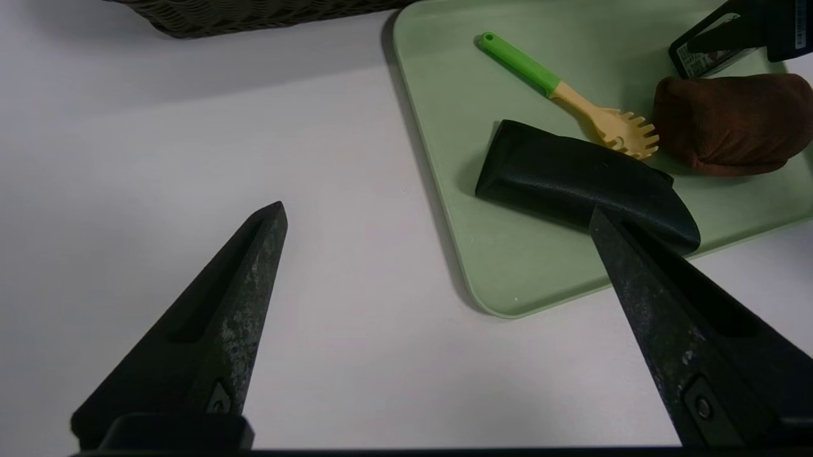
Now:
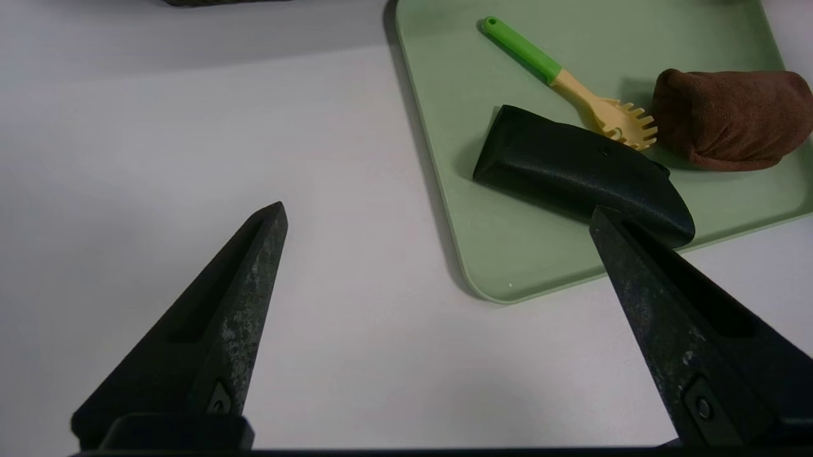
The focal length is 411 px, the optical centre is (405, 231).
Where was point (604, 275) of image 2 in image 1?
[608, 281]
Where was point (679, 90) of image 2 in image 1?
[679, 97]
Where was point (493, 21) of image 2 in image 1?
[490, 37]
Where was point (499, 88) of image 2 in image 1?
[498, 103]
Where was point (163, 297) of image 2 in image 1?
hidden
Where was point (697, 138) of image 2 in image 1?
[699, 145]
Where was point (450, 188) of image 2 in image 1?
[452, 204]
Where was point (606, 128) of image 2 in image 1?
[607, 138]
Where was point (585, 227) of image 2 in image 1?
[589, 237]
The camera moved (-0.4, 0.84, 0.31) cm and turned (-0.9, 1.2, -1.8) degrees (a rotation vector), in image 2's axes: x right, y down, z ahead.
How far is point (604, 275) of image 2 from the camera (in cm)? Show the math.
In image 1: (608, 281)
Lens distortion: small
Without the rotation = (608, 281) rotated by (0.9, -1.2, 1.8) degrees = (595, 280)
Shift in x = 595 - 604 = -9 px, too small to triangulate
Estimated depth ≈ 32.8 cm
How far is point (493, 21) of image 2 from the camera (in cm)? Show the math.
In image 1: (490, 37)
Lens distortion: small
Without the rotation = (490, 37) rotated by (0.9, -1.2, 1.8) degrees = (488, 33)
Shift in y = 33 - 21 = 12 px
Pixels from centre = 33 - 231 = -198 px
Depth = (focal length · move down - pixels from centre · move ahead) / shift = (411 · 0.84 - (-198) · 0.31) / 12 = (345.24 - (-61.38)) / 12 = 406.62 / 12 = 33.9 cm
